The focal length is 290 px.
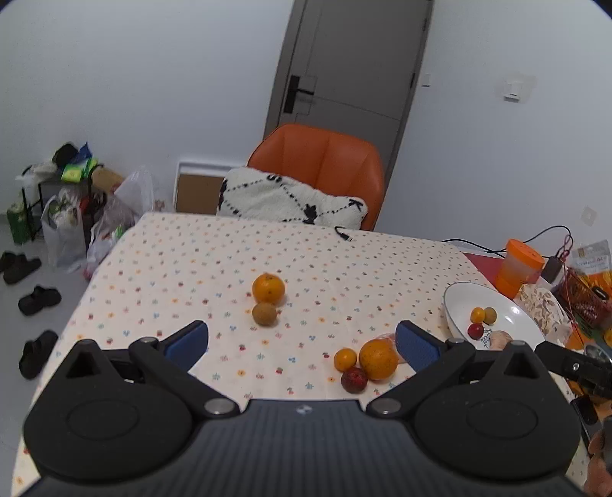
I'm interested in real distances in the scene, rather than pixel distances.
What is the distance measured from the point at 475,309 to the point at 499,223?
808mm

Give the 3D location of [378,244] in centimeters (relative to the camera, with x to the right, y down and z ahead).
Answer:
(14.2, -2.2, 53.9)

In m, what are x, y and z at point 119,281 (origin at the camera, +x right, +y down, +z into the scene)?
(-0.224, 0.032, 0.294)

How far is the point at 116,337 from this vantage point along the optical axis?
228 millimetres

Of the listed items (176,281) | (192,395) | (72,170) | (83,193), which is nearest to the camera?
(192,395)

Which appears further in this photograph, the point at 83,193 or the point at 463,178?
the point at 83,193

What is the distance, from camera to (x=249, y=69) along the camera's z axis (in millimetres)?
1277

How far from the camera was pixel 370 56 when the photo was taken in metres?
1.32

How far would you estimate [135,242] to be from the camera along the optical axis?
37.0 centimetres

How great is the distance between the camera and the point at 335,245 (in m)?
0.50

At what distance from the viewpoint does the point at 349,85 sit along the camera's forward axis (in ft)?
4.63

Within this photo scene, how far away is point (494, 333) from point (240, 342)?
344mm

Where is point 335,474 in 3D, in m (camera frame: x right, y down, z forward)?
(0.006, 0.039, 0.040)

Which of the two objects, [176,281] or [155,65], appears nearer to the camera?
[176,281]

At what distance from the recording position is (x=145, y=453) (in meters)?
0.04

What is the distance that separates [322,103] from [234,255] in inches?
53.70

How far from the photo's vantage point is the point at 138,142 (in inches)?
52.53

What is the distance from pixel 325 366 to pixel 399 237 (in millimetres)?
405

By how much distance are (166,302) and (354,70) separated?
160.7 centimetres

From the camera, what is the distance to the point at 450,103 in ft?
3.87

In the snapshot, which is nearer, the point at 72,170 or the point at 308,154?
the point at 308,154

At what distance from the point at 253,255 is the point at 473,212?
106.9 centimetres

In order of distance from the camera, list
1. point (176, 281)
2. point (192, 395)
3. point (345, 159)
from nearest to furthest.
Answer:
1. point (192, 395)
2. point (176, 281)
3. point (345, 159)
